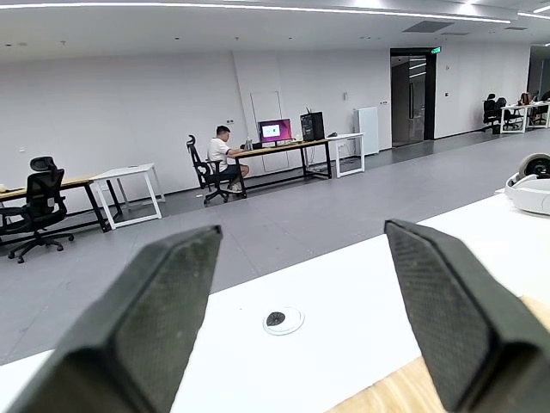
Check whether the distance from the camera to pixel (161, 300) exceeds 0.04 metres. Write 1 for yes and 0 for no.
1
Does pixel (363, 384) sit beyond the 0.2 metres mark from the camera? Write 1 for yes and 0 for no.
1
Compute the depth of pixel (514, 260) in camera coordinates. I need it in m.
0.469 metres
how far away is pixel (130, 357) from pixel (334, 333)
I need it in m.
0.343 metres
